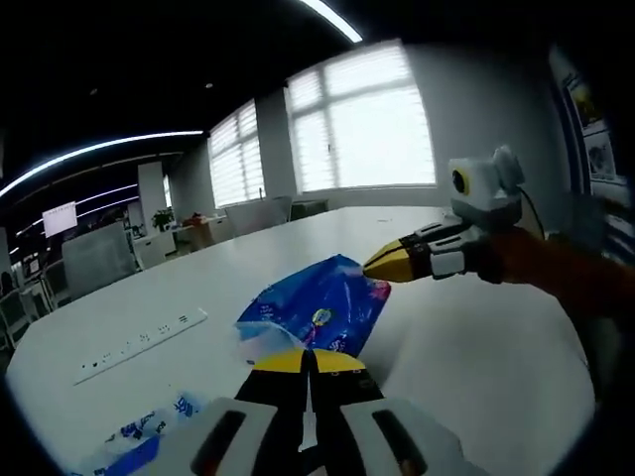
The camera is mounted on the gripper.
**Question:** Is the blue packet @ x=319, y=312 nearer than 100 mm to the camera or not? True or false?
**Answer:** false

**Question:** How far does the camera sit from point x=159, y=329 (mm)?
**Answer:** Point x=159, y=329 appears at a camera distance of 273 mm.

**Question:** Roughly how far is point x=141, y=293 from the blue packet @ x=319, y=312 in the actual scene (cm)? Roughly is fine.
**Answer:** The estimated distance from the blue packet @ x=319, y=312 to point x=141, y=293 is 55 cm.

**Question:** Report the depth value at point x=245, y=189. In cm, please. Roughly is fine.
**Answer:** In camera coordinates, point x=245, y=189 has a depth of 347 cm.

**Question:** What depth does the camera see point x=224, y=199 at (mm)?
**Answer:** The z-distance from the camera to point x=224, y=199 is 3981 mm.

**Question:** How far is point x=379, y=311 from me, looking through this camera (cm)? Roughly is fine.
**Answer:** In this image, the depth of point x=379, y=311 is roughly 18 cm.

